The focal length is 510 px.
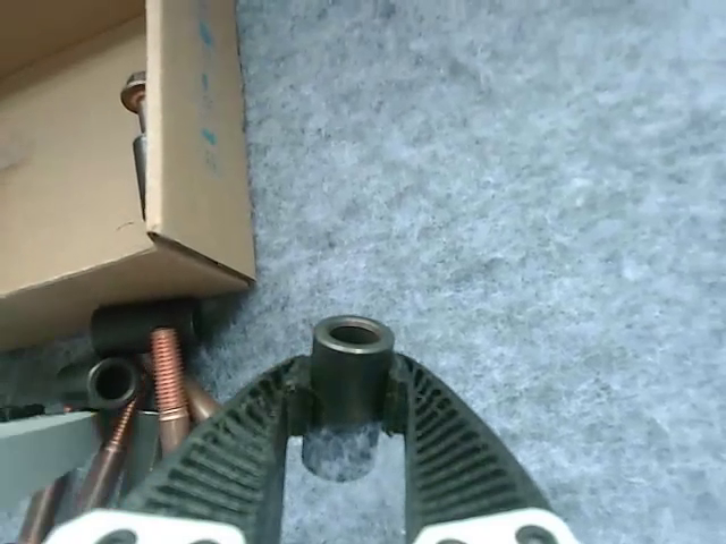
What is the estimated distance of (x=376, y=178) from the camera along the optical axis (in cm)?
18.3

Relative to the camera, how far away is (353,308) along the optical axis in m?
0.173

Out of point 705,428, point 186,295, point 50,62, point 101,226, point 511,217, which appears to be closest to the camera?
point 705,428

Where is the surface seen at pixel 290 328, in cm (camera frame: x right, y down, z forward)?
(-3.0, 2.0, 18.0)

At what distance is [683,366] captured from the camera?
0.138m

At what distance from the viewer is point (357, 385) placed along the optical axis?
0.112 metres

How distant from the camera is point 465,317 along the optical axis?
160 millimetres

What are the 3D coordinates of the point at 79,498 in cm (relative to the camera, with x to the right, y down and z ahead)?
(-10.2, 7.8, 17.6)

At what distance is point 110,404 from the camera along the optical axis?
0.558 feet

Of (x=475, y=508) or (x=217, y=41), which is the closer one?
(x=475, y=508)

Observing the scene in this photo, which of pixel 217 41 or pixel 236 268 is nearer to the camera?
pixel 236 268

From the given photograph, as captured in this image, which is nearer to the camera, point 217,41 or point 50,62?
point 217,41

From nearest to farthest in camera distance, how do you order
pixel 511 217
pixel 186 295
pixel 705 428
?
pixel 705 428, pixel 511 217, pixel 186 295

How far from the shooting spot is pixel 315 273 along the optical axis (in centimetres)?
18.1

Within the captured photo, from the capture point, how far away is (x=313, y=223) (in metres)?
0.187

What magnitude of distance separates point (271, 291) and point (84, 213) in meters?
0.104

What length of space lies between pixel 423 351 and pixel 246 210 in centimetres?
8.6

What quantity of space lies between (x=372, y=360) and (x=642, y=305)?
3.30 inches

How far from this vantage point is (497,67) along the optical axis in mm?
178

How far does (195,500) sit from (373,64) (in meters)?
0.165

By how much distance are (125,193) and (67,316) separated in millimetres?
61

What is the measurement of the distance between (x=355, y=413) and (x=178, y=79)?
12.3cm

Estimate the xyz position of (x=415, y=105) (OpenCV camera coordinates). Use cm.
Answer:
(1.4, -6.0, 18.5)
